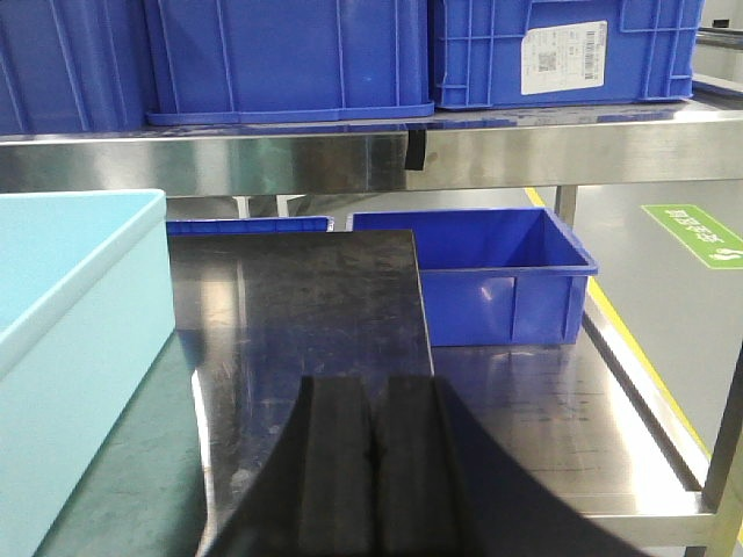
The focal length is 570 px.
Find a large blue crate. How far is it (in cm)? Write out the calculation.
Location: (236, 60)
Edge pixels: (155, 62), (426, 56)
Size in pixels = sqrt((426 - 155)^2 + (62 - 56)^2) = 271 px
Actual size: about 32.1 cm
Distance = focal length * actual size / size in pixels = 570 * 32.1 / 271 = 67.5 cm
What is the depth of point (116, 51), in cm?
61.7
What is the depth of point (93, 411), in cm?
29.4
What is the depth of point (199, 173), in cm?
54.8
